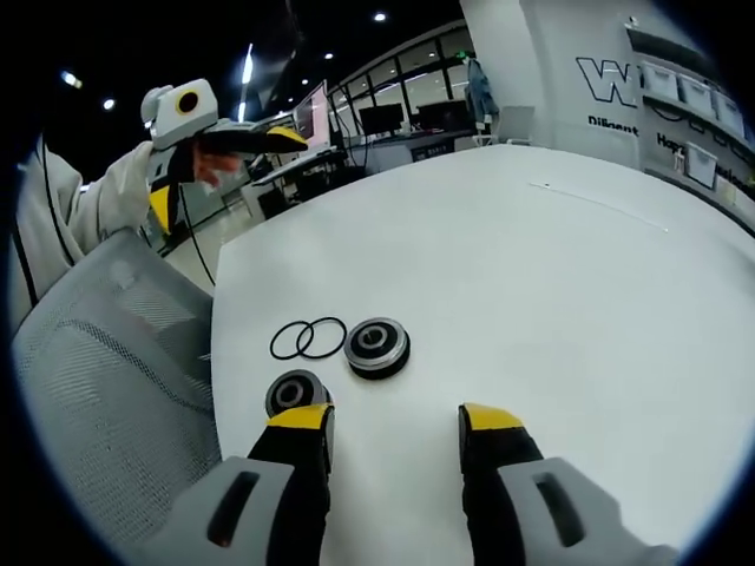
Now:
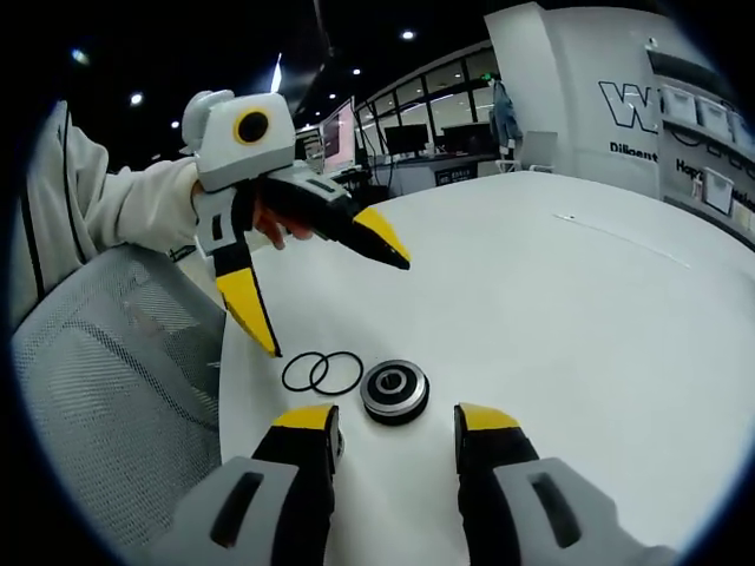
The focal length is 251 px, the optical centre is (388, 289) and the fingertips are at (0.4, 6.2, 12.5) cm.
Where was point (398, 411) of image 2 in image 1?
[381, 364]
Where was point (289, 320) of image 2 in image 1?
[272, 293]
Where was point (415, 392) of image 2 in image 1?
[396, 344]
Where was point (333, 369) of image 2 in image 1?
[318, 335]
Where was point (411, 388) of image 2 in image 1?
[392, 342]
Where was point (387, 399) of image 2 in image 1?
[370, 353]
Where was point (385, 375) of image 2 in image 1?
[366, 332]
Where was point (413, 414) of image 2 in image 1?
[395, 367]
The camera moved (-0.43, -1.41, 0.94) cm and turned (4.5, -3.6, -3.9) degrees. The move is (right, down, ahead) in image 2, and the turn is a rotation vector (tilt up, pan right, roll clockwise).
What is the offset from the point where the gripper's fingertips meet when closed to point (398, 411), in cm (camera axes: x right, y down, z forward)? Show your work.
In image 1: (381, 364)
Lens distortion: too large to triangulate
Depth by eye ≈ 13.1 cm
Right of the camera ≈ 0.5 cm
Down from the camera ≈ 7.0 cm
From the fingertips = (right, down, depth) - fingertips = (0.5, 7.0, 13.1) - (0.4, 6.2, 12.5) = (0.1, 0.8, 0.6) cm
Between the fingers? maybe
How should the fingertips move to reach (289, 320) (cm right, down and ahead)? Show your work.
In image 1: (272, 293)
Lens distortion: too large to triangulate
Depth by eye ≈ 26.3 cm
Right of the camera ≈ -11.1 cm
Down from the camera ≈ 3.4 cm
From the fingertips = (right, down, depth) - fingertips = (-11.1, 3.4, 26.3) - (0.4, 6.2, 12.5) = (-11.5, -2.8, 13.8) cm
Between the fingers? no
